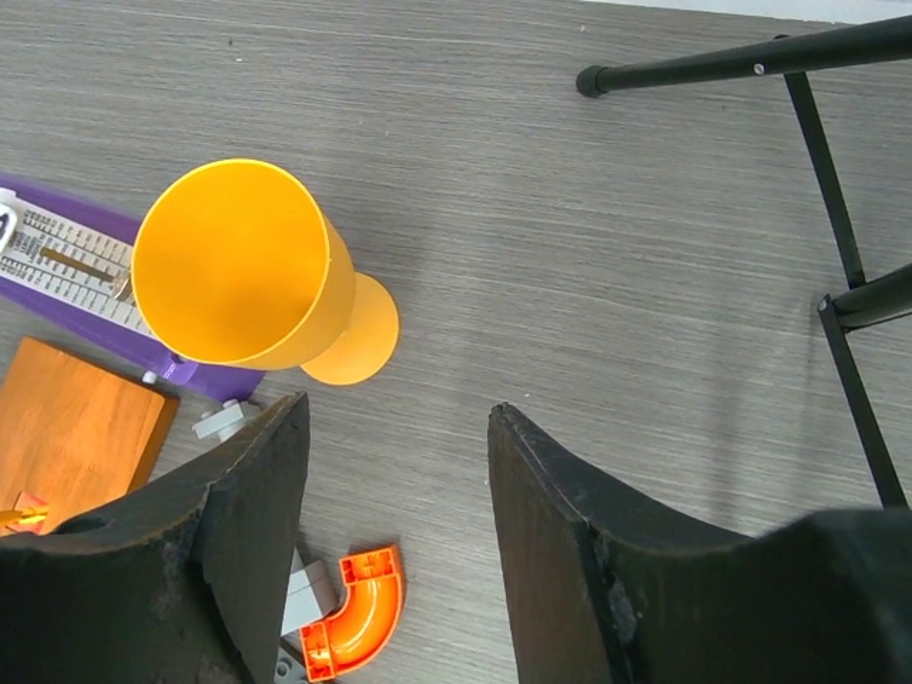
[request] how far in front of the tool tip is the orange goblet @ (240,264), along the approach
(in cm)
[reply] About 14.4 cm.
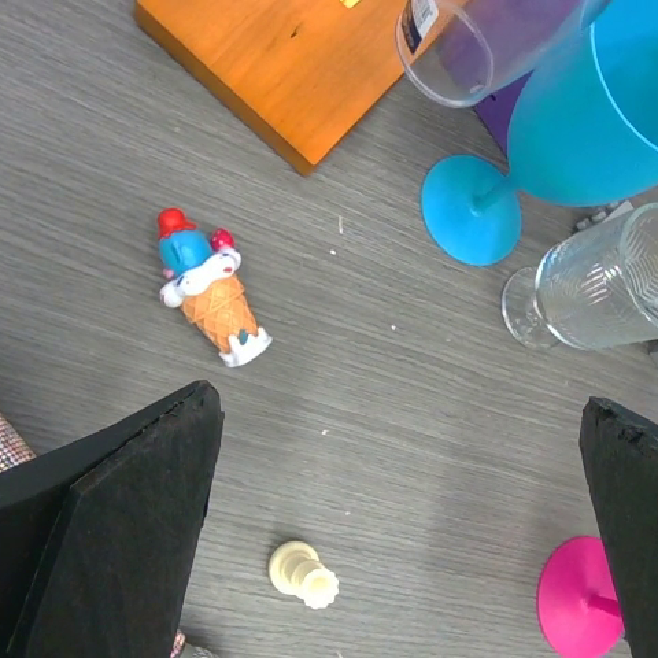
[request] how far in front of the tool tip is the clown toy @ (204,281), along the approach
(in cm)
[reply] About 11.1 cm.
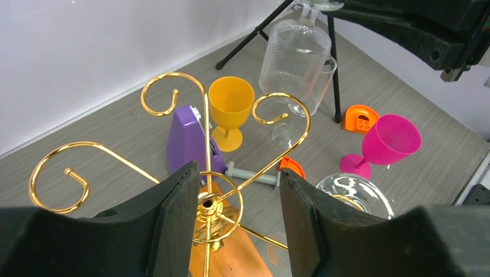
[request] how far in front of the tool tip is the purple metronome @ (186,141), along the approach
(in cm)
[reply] About 17.1 cm.
